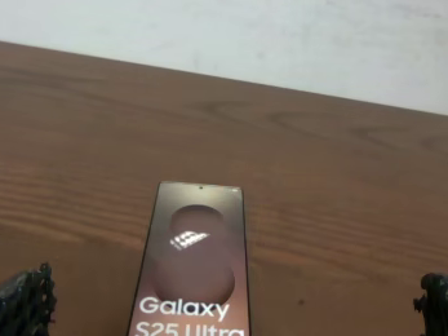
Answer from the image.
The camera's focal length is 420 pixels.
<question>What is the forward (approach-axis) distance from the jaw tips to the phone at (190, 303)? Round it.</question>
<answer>13 centimetres</answer>
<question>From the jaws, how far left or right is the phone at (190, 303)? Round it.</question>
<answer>Left by 4 centimetres</answer>
